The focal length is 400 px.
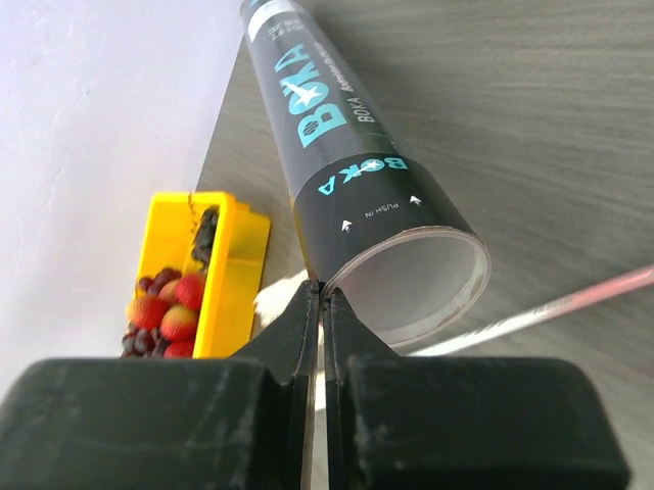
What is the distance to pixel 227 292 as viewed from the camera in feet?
1.266

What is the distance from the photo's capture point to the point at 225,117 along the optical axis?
556 mm

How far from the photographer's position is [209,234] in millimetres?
410

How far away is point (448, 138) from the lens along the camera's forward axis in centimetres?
26.7

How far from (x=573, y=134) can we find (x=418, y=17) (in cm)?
16.2

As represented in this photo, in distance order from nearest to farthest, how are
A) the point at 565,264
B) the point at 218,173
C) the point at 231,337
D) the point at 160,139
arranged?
the point at 565,264
the point at 231,337
the point at 218,173
the point at 160,139

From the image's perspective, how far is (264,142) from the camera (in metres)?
0.461

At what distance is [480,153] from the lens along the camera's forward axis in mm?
247

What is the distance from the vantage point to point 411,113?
0.966ft

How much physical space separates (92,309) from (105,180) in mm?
227

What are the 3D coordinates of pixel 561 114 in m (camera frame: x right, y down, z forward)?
(0.125, -0.070, 0.213)

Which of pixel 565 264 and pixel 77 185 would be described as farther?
pixel 77 185

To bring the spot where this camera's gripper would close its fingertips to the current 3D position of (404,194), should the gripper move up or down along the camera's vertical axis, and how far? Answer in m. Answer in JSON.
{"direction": "up", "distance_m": 0.036}

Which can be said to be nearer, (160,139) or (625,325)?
(625,325)

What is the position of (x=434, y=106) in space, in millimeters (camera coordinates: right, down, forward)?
(74, -97, 279)

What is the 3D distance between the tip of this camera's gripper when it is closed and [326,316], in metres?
0.040

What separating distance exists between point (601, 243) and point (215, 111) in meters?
0.599

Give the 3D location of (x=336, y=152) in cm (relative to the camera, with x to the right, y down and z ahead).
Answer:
(0.3, -3.9, 16.8)

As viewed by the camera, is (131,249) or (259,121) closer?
(259,121)

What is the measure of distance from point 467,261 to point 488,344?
9.7 centimetres

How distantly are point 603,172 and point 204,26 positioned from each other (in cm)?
58.6

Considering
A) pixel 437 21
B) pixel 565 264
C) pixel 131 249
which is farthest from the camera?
pixel 131 249

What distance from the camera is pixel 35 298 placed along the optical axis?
2.010 ft

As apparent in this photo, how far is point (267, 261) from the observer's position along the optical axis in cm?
41.7

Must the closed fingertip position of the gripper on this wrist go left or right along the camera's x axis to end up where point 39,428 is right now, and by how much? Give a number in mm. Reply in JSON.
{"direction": "left", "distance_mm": 20}

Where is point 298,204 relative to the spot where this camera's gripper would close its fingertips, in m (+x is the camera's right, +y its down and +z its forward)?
(-0.010, -0.035, 0.020)

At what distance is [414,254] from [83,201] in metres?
0.595
